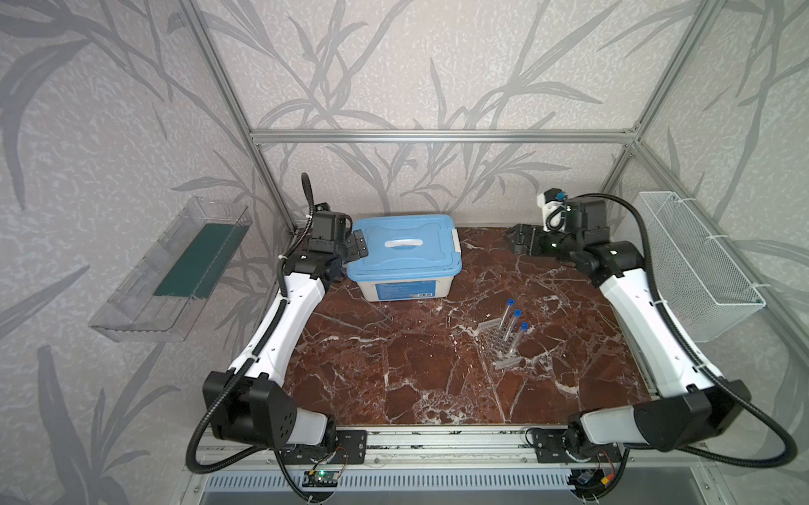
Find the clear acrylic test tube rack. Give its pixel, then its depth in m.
(504, 354), 0.899 m
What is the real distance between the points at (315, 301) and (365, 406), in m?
0.43
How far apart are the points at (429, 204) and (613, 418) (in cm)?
87.0
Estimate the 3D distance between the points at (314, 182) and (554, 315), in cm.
93.9
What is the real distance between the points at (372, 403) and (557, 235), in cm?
62.6
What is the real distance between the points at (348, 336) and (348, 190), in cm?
53.2
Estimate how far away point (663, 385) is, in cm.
43.3
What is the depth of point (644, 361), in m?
0.94
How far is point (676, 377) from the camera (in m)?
0.41
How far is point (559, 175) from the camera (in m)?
1.11
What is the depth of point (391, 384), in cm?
85.2
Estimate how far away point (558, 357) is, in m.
0.90
